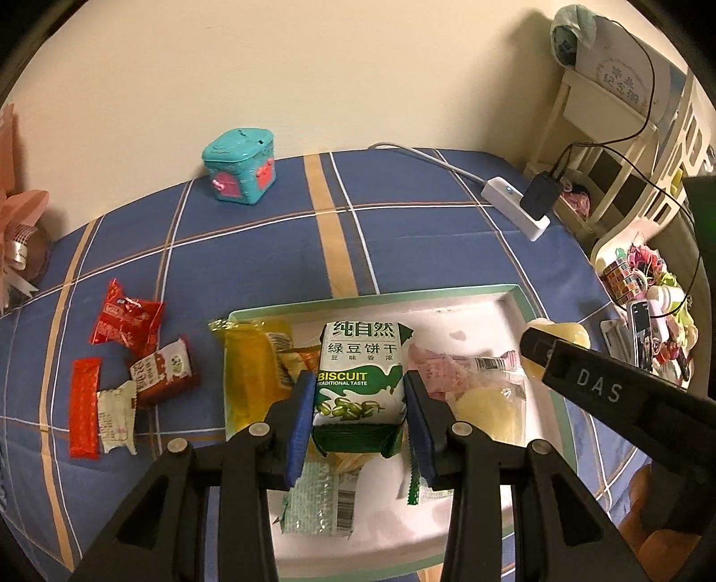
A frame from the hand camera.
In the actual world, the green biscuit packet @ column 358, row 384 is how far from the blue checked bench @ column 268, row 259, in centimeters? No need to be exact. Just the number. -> 22
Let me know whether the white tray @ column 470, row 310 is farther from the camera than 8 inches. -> Yes
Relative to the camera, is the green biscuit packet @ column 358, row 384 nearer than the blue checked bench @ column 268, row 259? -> Yes
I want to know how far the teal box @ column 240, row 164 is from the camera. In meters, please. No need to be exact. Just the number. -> 0.27
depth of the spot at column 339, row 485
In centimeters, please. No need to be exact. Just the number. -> 16
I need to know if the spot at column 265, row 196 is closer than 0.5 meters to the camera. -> Yes
